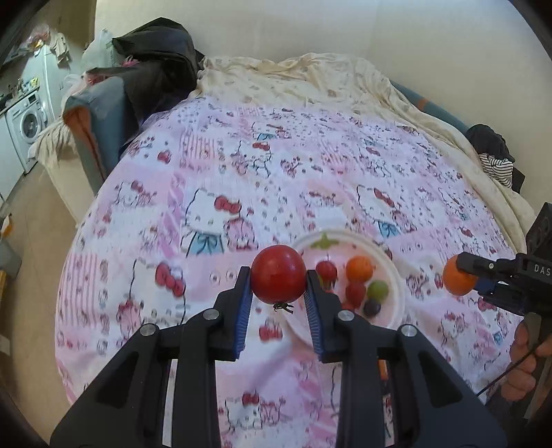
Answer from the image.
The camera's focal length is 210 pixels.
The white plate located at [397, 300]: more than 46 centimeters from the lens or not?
nope
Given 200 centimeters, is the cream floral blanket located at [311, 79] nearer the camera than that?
yep
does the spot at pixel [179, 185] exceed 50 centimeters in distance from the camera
nope
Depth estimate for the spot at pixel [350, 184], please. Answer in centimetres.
43.3 centimeters
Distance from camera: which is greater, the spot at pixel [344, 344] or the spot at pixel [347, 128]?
the spot at pixel [347, 128]
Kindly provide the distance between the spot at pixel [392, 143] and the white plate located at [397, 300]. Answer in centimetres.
59.8 centimeters
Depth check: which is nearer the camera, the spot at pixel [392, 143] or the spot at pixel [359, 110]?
the spot at pixel [392, 143]
